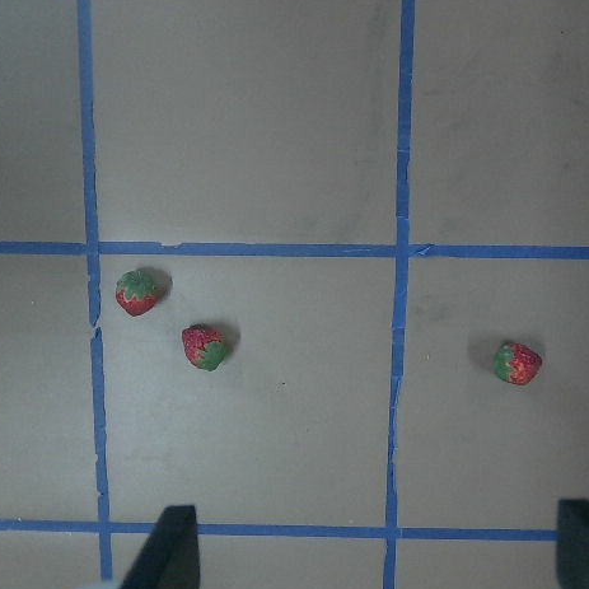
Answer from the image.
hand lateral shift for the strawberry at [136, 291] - Left: 0.158 metres.
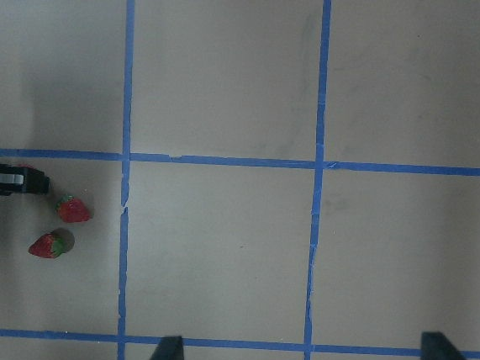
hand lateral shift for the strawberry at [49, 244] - Left: 0.283 metres.
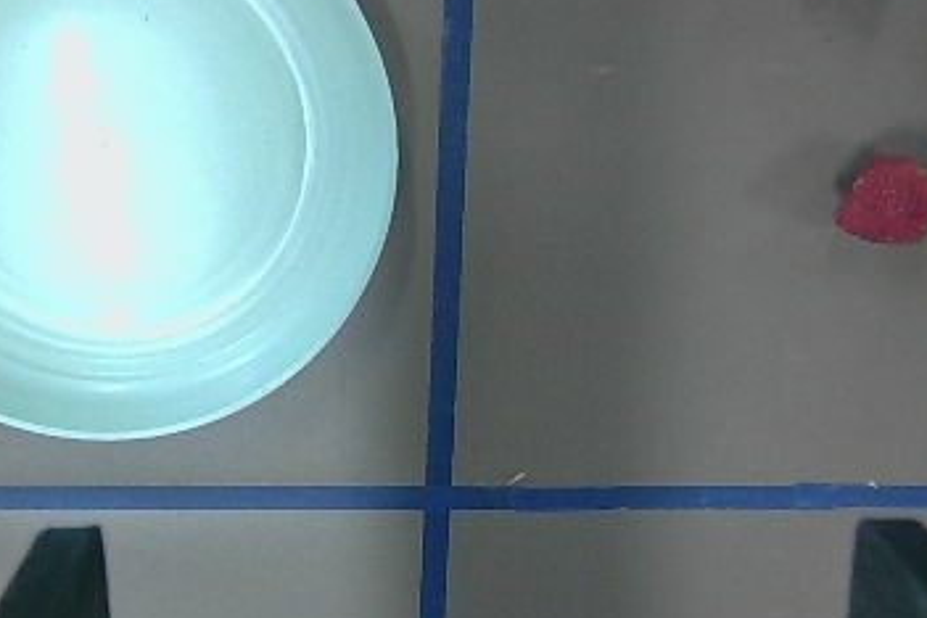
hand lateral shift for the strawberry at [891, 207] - Right: 0.149 metres.
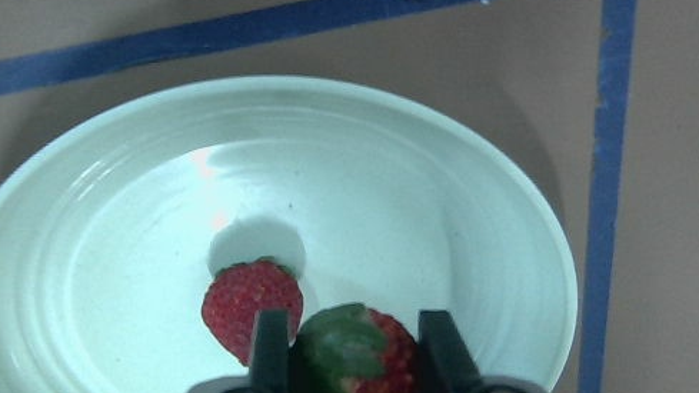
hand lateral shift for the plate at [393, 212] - Right: 0.014 metres.
